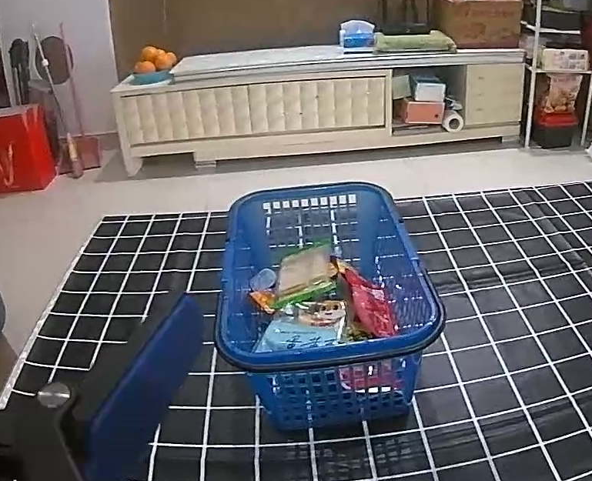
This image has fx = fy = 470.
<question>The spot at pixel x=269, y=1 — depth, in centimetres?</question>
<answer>About 188.7cm</answer>
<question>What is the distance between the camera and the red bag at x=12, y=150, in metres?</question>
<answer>About 1.804m</answer>
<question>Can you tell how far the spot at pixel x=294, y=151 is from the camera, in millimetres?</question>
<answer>About 1911mm</answer>
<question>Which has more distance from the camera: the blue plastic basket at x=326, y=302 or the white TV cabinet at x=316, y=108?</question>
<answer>The white TV cabinet</answer>
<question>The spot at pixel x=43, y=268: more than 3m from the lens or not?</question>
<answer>No</answer>
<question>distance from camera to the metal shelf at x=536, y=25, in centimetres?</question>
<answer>About 156.3cm</answer>
